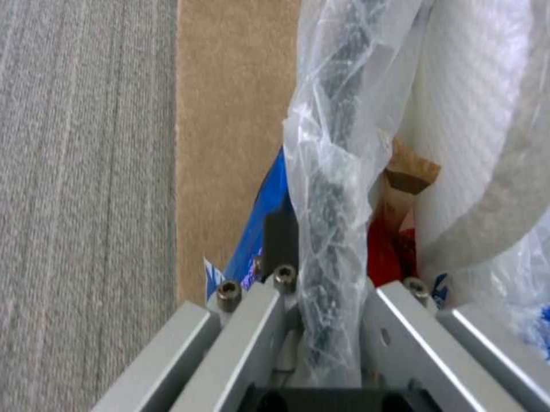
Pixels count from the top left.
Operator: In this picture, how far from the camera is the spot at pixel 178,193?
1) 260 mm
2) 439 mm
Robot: 2
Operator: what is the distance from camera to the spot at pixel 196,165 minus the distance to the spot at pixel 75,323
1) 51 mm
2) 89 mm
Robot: 2
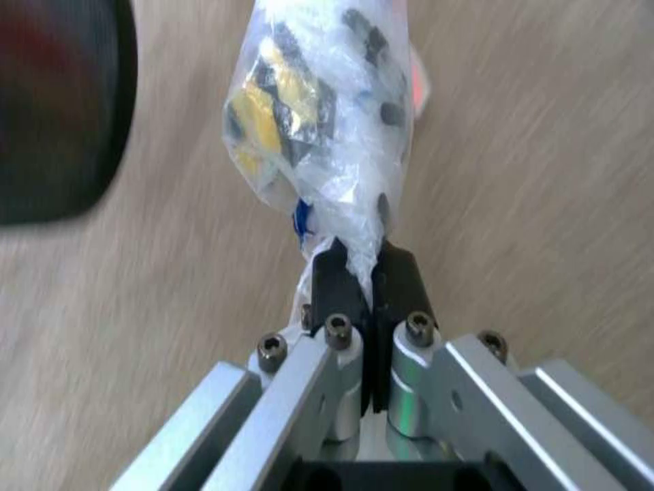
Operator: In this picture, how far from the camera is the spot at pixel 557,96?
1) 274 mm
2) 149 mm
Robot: 1
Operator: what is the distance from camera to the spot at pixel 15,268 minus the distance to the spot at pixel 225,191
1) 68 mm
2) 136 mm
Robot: 1
